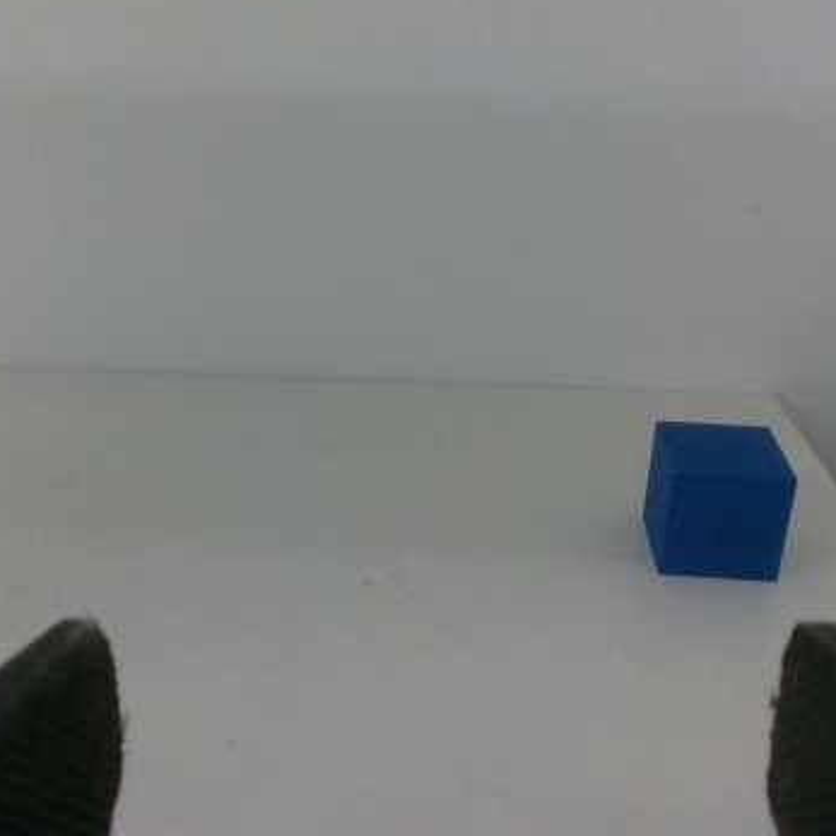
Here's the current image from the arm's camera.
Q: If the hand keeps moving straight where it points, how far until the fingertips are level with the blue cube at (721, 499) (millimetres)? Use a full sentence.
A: Only counting the approach direction, the blue cube at (721, 499) is forward of the fingertip plane by 327 millimetres.
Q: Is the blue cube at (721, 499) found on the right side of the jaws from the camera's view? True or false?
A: true
